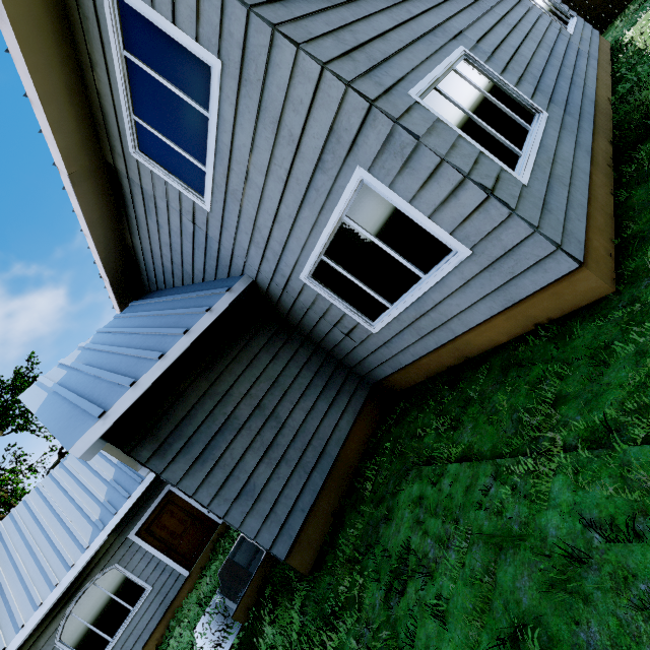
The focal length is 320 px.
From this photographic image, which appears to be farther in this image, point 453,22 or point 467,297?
point 453,22

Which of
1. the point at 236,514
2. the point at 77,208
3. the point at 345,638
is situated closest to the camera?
the point at 345,638

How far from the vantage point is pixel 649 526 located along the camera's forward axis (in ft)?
5.52

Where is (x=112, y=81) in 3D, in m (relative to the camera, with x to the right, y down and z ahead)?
(-2.56, -2.93, 3.91)

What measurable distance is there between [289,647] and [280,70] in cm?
630

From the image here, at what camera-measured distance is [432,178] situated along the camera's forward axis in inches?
114

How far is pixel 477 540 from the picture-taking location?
2.52 m

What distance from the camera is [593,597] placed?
170cm

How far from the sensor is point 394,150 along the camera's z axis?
2879 mm

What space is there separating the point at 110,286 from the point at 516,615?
337 inches

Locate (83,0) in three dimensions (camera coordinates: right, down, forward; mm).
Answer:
(-2469, -3321, 3326)

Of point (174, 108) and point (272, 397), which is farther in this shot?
point (272, 397)

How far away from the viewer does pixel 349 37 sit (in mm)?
3064

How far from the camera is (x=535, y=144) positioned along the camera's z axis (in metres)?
3.54

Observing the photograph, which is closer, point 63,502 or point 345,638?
point 345,638

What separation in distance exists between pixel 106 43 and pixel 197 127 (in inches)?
47.5

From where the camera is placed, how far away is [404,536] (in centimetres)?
328

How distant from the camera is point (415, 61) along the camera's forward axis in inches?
132

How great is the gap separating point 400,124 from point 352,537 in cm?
456

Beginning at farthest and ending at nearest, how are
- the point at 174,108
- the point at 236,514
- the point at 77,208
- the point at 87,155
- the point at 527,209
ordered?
the point at 77,208 → the point at 87,155 → the point at 236,514 → the point at 174,108 → the point at 527,209

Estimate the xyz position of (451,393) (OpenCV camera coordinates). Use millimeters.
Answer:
(1661, 901, 4270)

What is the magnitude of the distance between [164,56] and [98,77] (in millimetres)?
1262

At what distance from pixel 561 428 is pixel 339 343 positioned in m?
3.48
